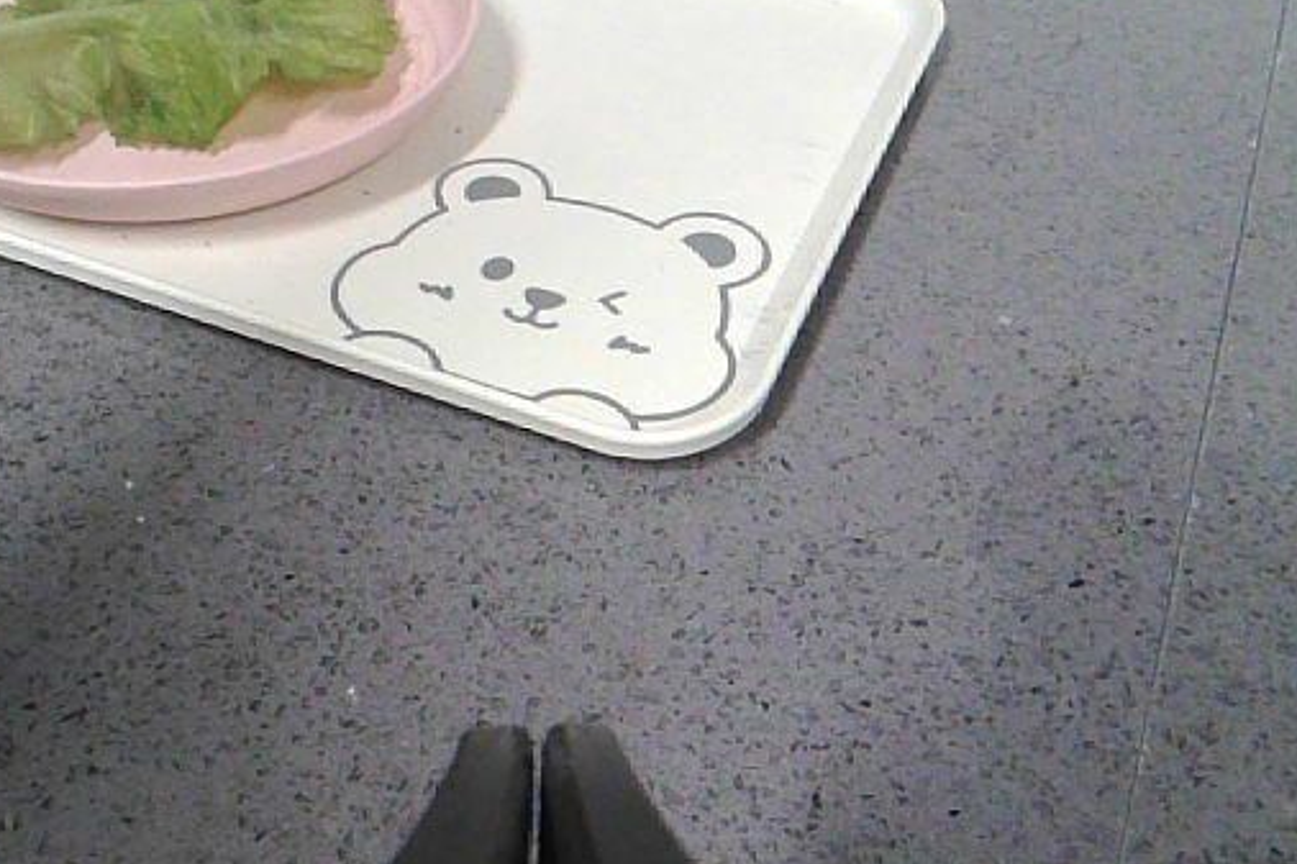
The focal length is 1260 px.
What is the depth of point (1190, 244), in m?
0.369
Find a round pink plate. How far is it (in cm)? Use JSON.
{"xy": [293, 144], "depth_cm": 39.5}
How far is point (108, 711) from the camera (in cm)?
26.2
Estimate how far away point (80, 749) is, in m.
0.256
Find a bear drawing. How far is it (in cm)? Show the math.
Position in the image: (578, 306)
Opposite edges: (386, 244), (730, 335)
Span in pixels = sqrt((730 - 386)^2 + (335 - 244)^2) = 356 px
Physical span ≈ 10.4 cm
Distance from the camera = focal length * physical span / span in pixels = 1260 * 10.4 / 356 = 36.8 cm
